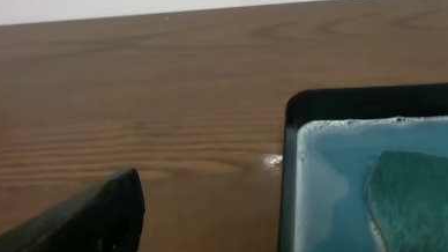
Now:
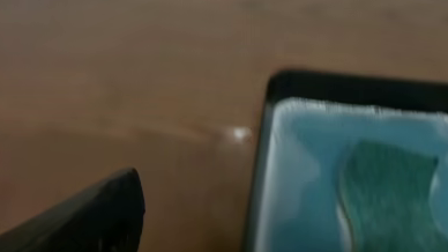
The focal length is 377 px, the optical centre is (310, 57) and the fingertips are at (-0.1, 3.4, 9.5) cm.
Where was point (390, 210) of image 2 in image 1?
[421, 218]
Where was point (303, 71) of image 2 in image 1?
[320, 90]
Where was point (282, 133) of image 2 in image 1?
[307, 155]
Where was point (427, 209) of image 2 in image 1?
out of view
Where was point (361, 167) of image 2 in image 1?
[388, 178]
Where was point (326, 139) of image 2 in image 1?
[351, 154]
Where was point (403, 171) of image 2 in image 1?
[431, 177]
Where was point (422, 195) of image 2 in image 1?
out of view
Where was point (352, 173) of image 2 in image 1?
[379, 186]
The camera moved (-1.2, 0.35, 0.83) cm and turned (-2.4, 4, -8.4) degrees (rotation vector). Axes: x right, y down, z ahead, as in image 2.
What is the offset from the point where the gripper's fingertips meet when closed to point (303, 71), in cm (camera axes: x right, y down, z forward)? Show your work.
In image 1: (320, 90)
Lens distortion: small
With the camera's turn undone = (320, 90) rotated by (2.4, -4, 8.4) degrees = (290, 73)
Disparity in x = 290 - 303 = -13 px
Pixels from centre = 290 - 310 = -20 px
Depth = (focal length * move right - pixels from centre * move ahead) / disparity = (377 * (-1.2) - (-20) * 0.83) / (-13) = (-452.4 - (-16.6)) / (-13) = -435.8 / (-13) = 33.5 cm
Right of the camera = (x - centre x) * depth / focal length = (303 - 310) * 33.5 / 377 = -0.6 cm
Down from the camera = (y - centre y) * depth / focal length = (71 - 57) * 33.5 / 377 = 1.2 cm
Offset = (right, down, depth) - fingertips = (-0.6, 1.2, 33.5) - (-0.1, 3.4, 9.5) = (-0.5, -2.2, 24.0) cm
Between the fingers? no
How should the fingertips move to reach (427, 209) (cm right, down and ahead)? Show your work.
In image 1: out of view, so can't triangulate
Estimated depth ~ 25.4 cm
Right of the camera ~ 8.0 cm
Down from the camera ~ 10.4 cm
Offset = (right, down, depth) - fingertips = (8.0, 10.4, 25.4) - (-0.1, 3.4, 9.5) = (8.1, 7.0, 15.9) cm
Between the fingers? no
